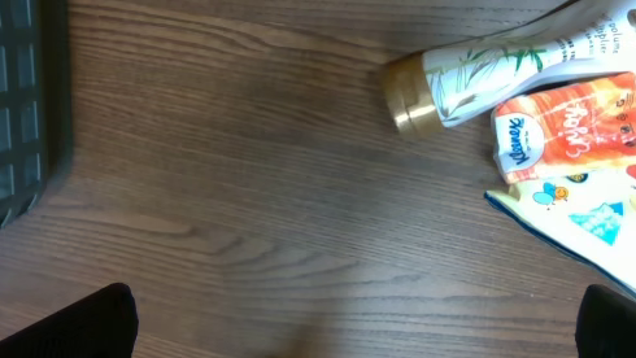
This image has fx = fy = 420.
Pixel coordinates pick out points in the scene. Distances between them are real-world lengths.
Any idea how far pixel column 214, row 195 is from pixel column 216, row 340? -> 140 mm
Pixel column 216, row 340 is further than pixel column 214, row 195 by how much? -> 51 mm
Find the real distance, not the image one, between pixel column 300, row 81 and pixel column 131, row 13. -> 127 mm
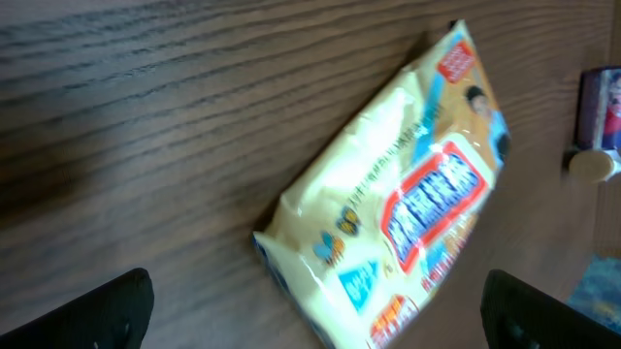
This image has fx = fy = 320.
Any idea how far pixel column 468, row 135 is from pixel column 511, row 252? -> 271 mm
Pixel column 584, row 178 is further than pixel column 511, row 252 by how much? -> 88 mm
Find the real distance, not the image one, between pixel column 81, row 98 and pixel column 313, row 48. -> 115 mm
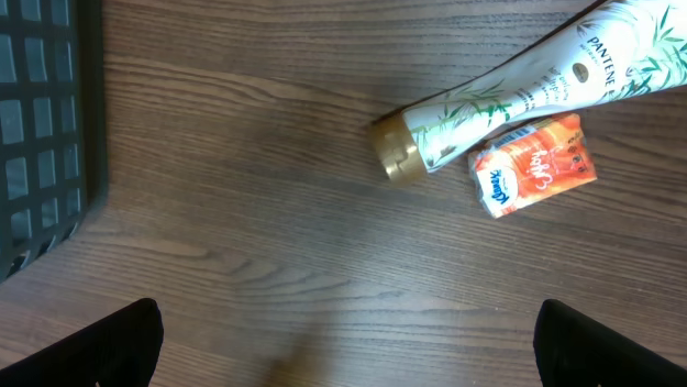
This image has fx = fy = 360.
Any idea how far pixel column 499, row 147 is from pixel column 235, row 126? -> 204 mm
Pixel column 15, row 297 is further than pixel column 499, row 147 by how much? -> 151 mm
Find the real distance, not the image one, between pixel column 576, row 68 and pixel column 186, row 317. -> 391 mm
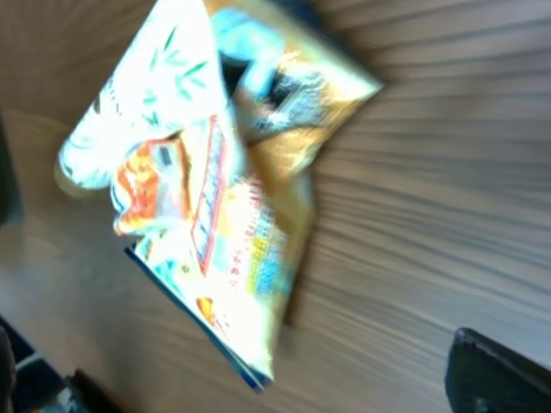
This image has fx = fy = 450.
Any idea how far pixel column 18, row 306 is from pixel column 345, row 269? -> 675 mm
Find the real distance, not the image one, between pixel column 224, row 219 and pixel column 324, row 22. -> 103 mm
